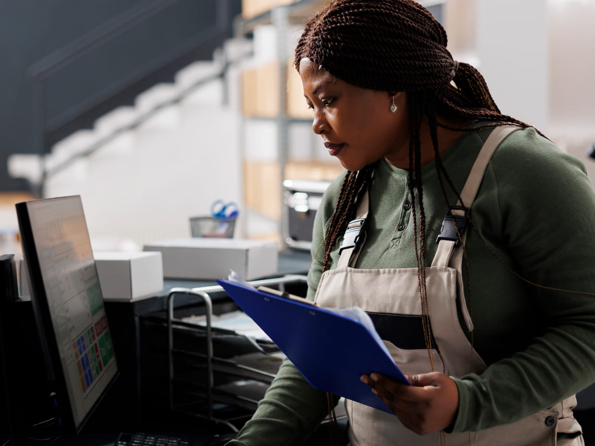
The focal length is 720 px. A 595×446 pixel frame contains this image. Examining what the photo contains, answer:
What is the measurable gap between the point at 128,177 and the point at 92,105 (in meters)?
0.96

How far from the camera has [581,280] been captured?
972 millimetres

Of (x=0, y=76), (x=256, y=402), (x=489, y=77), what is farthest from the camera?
(x=0, y=76)

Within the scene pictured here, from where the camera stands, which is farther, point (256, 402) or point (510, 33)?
point (510, 33)

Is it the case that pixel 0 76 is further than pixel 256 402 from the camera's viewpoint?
Yes

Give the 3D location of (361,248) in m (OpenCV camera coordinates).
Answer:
(0.11, 0.04, 1.19)

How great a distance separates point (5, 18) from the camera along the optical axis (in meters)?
6.95

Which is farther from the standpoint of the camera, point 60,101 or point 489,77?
point 60,101

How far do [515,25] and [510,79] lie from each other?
21 centimetres

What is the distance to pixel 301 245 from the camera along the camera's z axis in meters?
2.50

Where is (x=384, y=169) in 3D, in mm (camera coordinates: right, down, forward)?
(148, -93, 1241)

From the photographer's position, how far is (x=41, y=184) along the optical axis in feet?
19.8

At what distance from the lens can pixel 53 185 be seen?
6.28 meters

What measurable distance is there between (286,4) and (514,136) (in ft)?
10.1

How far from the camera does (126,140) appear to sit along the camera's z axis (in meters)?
6.57

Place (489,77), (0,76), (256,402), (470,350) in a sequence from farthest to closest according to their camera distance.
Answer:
(0,76) → (489,77) → (256,402) → (470,350)

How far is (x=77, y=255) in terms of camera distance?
1.16m

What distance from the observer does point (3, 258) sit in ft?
3.26

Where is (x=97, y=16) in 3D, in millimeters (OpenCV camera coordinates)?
(-2041, -2109, 7287)

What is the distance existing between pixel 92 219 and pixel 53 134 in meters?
1.10

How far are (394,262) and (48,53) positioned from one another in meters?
6.75

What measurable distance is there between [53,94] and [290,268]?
562 centimetres

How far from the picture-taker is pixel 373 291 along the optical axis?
3.66ft
